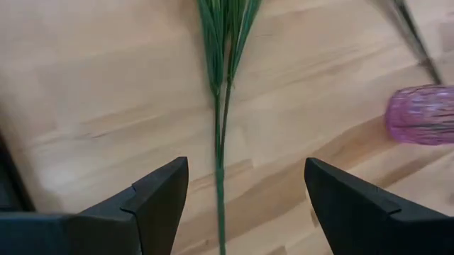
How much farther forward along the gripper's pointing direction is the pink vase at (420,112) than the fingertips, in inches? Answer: I'd say 6.0 in.
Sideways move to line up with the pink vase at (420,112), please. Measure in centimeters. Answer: For the pink vase at (420,112): 20.7 cm to the right.
